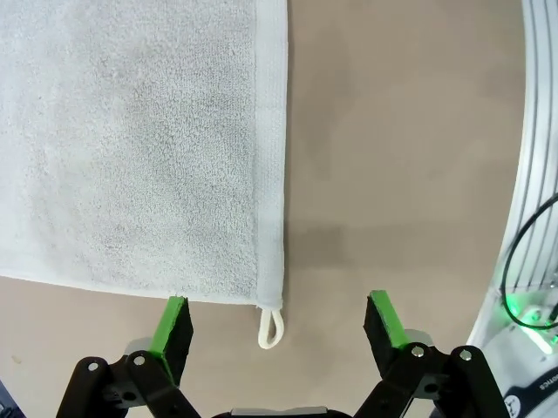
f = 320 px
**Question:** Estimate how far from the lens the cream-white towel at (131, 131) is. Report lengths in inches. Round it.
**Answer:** The camera is separated from the cream-white towel at (131, 131) by 7 inches.

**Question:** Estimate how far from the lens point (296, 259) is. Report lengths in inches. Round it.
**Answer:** The camera is separated from point (296, 259) by 8 inches.

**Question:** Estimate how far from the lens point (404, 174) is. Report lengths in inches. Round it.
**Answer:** The camera is separated from point (404, 174) by 7 inches.

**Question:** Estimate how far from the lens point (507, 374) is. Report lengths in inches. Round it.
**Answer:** The camera is separated from point (507, 374) by 12 inches.

